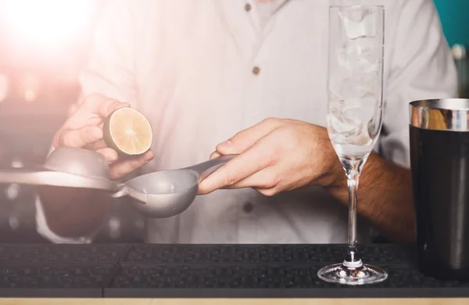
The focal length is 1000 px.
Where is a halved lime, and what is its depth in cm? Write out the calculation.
Pixel: (127, 132)
Endpoints: (106, 117), (150, 146)
Size in the image = √((150 - 106)² + (146 - 117)²) = 53 px
Actual size ≈ 4.9 cm
Depth = focal length · actual size / size in the image = 1000 · 4.9 / 53 = 92.5 cm
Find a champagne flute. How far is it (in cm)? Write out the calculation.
Pixel: (355, 113)
Endpoints: (352, 285), (357, 5)
Size in the image = √((357 - 352)² + (285 - 5)²) = 280 px
Actual size ≈ 22.2 cm
Depth = focal length · actual size / size in the image = 1000 · 22.2 / 280 = 79.3 cm
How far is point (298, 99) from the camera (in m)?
0.92
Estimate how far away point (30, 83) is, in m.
0.93
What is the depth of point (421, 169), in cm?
81.8
